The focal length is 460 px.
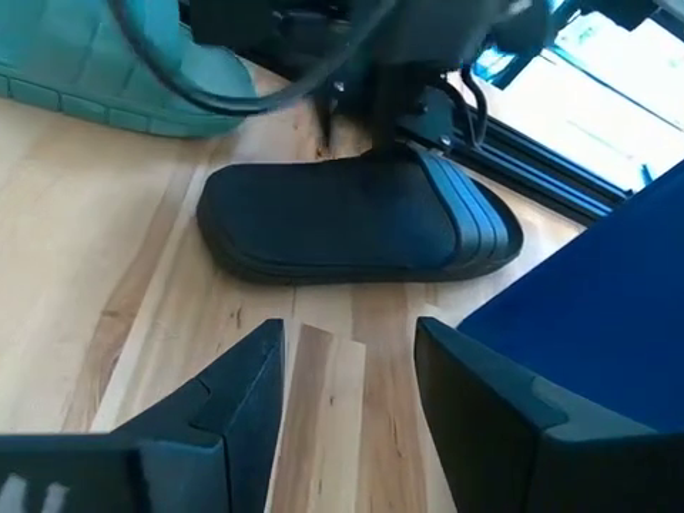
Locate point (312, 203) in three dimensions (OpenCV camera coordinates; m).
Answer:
(-0.021, -0.036, 0.314)

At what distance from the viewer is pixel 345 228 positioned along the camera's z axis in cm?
31.4

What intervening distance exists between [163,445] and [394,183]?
327 millimetres

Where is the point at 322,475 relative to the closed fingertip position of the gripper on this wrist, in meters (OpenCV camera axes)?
(-0.013, 0.098, 0.136)

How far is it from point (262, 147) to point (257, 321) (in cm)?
15.2

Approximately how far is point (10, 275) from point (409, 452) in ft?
0.793

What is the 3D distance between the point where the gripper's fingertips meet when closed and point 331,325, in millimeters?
194

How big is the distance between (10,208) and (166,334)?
0.110 meters

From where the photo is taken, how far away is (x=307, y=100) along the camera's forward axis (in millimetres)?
422

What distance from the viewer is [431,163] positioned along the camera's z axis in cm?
33.4

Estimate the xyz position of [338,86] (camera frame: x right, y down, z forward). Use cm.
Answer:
(-0.4, -15.0, 40.7)

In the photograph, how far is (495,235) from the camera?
1.113ft

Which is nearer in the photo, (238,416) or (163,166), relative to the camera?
(238,416)

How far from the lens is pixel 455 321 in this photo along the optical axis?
0.358 metres

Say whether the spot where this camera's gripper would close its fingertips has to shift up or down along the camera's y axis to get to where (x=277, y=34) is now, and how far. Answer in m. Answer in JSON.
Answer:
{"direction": "up", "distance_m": 0.126}

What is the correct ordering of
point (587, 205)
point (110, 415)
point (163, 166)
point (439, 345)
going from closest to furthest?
point (439, 345)
point (110, 415)
point (163, 166)
point (587, 205)

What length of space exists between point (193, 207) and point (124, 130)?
7.5 centimetres

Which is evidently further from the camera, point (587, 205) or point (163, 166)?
point (587, 205)

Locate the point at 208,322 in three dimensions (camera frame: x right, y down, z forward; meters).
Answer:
(-0.077, 0.038, 0.259)

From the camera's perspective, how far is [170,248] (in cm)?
27.3

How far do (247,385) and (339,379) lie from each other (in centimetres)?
22.0

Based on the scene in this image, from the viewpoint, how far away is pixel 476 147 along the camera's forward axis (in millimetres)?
452

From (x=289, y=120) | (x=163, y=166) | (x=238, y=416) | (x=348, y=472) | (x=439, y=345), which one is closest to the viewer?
(x=238, y=416)

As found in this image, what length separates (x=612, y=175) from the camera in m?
0.589

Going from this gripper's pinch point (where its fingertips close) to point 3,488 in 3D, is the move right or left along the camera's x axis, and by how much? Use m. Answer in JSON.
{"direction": "left", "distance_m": 0.029}

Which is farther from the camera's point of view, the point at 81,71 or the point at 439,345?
the point at 81,71

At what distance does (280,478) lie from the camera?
0.764 feet
